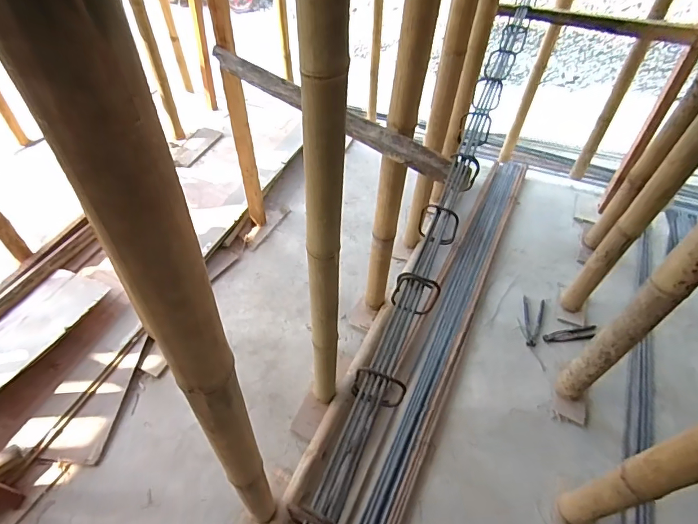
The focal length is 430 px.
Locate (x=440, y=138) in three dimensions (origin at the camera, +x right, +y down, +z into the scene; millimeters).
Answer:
(329, -449, 1585)

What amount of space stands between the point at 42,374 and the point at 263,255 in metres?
1.014

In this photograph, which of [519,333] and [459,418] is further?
[519,333]

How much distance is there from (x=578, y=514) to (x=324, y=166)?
1229 millimetres

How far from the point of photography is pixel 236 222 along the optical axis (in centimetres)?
215.1

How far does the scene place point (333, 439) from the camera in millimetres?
1410

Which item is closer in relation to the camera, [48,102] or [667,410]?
[48,102]

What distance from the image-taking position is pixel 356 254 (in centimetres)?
210.8

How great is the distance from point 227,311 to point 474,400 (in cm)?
106.7

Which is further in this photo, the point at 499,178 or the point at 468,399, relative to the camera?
the point at 499,178

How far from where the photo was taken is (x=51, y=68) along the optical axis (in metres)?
0.233

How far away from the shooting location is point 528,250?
2088 mm

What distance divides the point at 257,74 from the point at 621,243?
1346mm

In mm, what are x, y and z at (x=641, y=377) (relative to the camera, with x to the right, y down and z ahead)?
(1039, 412, 1601)

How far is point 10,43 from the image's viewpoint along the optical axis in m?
0.220

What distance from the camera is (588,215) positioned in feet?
6.971

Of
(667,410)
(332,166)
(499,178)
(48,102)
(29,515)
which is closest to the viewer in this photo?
(48,102)

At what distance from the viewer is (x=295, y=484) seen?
4.310 feet

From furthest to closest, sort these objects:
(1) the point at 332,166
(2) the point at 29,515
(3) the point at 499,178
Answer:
(3) the point at 499,178 → (2) the point at 29,515 → (1) the point at 332,166

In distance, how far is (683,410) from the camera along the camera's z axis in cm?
157.3

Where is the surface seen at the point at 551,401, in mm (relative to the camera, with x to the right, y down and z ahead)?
(718, 497, 1583)

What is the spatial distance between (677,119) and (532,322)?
2.809ft

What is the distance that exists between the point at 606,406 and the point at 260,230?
1.633 meters
